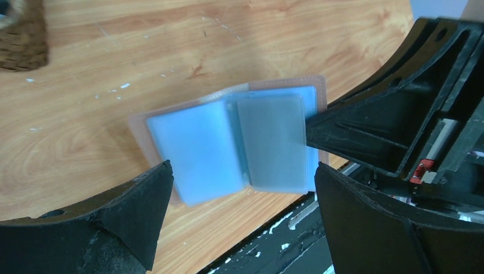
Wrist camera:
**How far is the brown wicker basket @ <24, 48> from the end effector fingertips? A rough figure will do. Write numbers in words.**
seven inches

